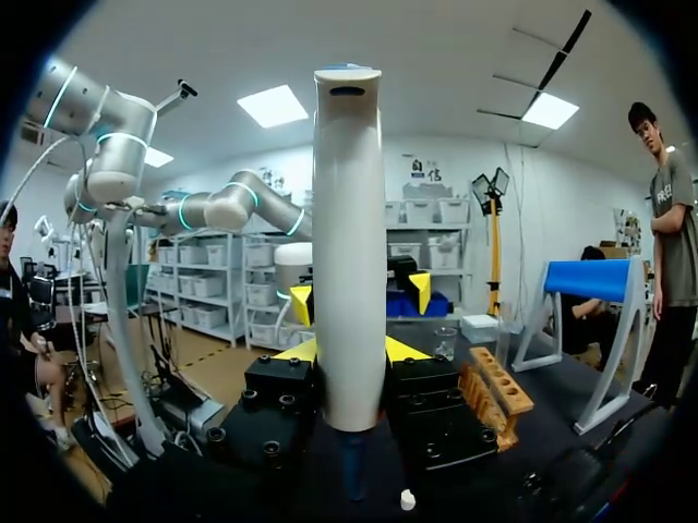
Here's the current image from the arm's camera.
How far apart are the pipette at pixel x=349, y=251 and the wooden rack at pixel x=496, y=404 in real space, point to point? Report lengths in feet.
1.4

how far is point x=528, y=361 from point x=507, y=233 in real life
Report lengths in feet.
8.0

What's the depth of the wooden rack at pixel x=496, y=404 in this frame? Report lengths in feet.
0.9

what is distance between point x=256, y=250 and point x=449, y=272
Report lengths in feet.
6.2

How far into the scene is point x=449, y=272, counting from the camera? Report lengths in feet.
6.4

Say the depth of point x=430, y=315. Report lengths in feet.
6.2

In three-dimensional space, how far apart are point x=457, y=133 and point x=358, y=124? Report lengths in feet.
10.1

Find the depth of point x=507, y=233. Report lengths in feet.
7.6

